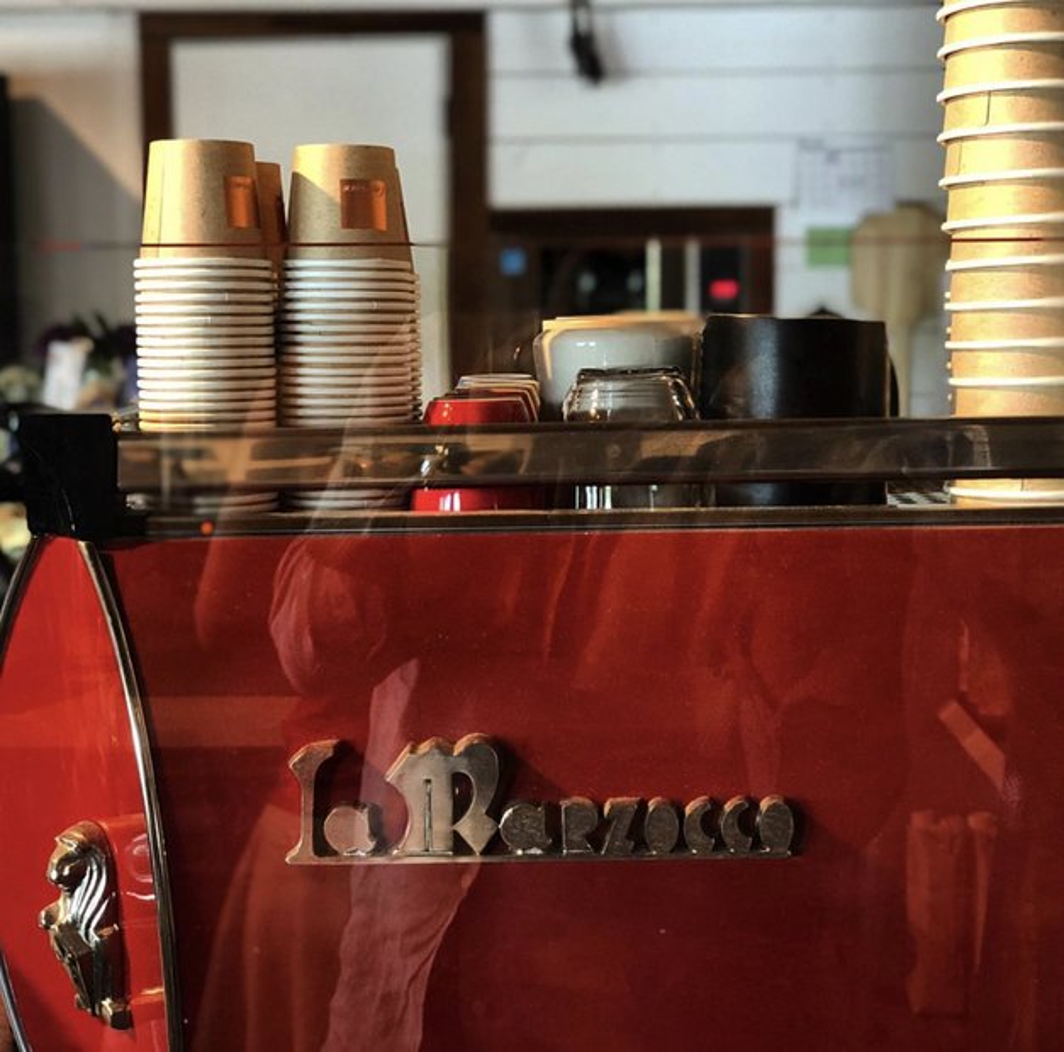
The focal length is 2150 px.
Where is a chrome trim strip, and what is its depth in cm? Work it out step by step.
Pixel: (145, 791)
Edges: (94, 547), (180, 1046)
Apparent size = sqrt((180 - 94)^2 + (1046 - 547)^2) = 506 px
Real size: about 30.2 cm
Depth = focal length * real size / apparent size = 2150 * 30.2 / 506 = 128.3 cm
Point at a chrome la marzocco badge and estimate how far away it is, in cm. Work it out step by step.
Pixel: (525, 822)
Edges: (301, 806), (795, 832)
Apparent size = sqrt((795 - 301)^2 + (832 - 806)^2) = 495 px
Real size: about 29.5 cm
Depth = focal length * real size / apparent size = 2150 * 29.5 / 495 = 128.1 cm
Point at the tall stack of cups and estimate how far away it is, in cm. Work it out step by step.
Pixel: (206, 296)
Edges: (196, 139), (216, 509)
Apparent size = sqrt((216 - 196)^2 + (509 - 139)^2) = 371 px
Real size: about 22.4 cm
Depth = focal length * real size / apparent size = 2150 * 22.4 / 371 = 129.8 cm
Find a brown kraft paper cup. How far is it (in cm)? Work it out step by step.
Pixel: (201, 201)
Edges: (179, 139), (221, 255)
Apparent size = sqrt((221 - 179)^2 + (255 - 139)^2) = 123 px
Real size: about 7.5 cm
Depth = focal length * real size / apparent size = 2150 * 7.5 / 123 = 131.1 cm
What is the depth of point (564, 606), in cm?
127.7
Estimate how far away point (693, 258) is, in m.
1.500
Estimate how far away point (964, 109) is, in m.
1.340
